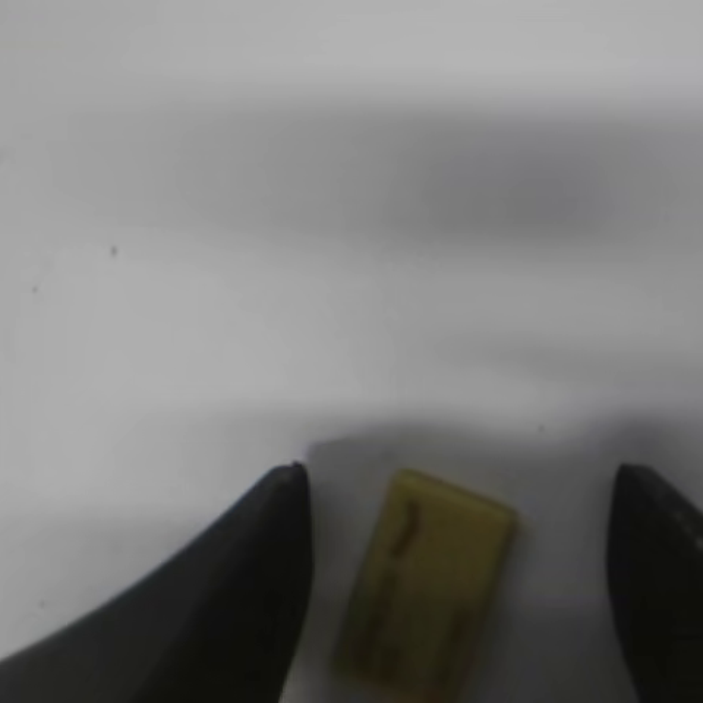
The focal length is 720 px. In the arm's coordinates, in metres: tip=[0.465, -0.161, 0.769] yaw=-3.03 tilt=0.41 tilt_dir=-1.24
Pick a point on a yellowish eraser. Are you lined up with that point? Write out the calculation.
Yellowish eraser: pixel (425, 598)
Going straight down, the gripper lands at: (456, 513)
Gap right in the picture ≈ -0.005 m
Gap up in the picture ≈ -0.014 m
Picture right, in the arm's axes = (cos(yaw), sin(yaw)) = (cos(-3.03), sin(-3.03)) = (-0.994, -0.111)
Picture up, in the arm's axes = (-sin(yaw), cos(yaw)) = (0.111, -0.994)
Move = gap right × picture right + gap up × picture up = -0.005 × (-0.994, -0.111) + (-0.014) × (0.111, -0.994) = (0.003, 0.014) m
Goal = tip + move = (0.465, -0.161) + (0.003, 0.014) = (0.468, -0.147) m
Length of the move = √(0.003² + 0.014²) = 0.014 m
Lined up (within 0.02 m)? 0.014 < 0.02, so yes
